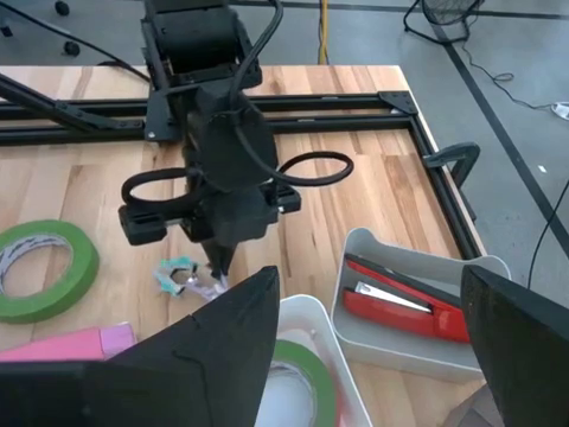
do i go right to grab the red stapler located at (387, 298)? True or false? True.
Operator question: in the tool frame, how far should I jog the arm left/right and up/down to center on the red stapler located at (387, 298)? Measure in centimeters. Right by 4.5 cm, then down by 19.1 cm.
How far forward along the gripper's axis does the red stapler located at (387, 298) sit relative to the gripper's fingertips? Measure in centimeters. 28.7 cm.
